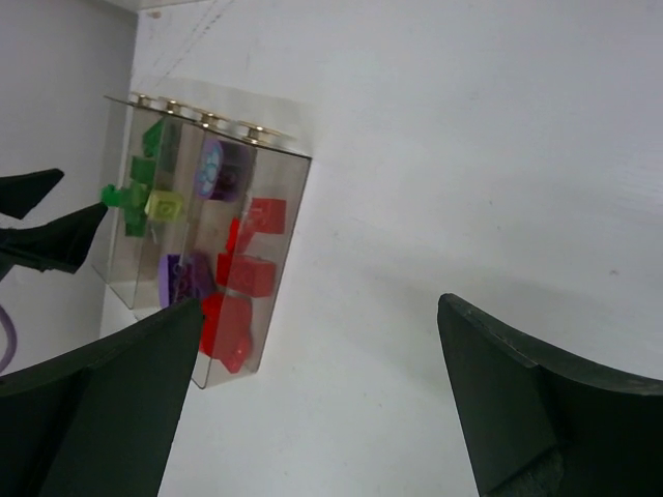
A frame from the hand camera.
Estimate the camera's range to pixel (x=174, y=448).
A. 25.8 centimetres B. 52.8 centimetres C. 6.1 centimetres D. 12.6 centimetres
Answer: B
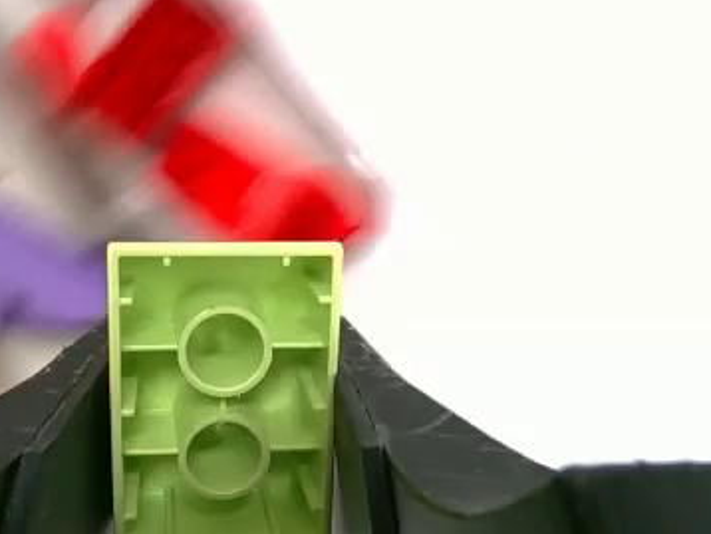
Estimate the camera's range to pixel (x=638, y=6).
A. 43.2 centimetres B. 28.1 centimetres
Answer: B
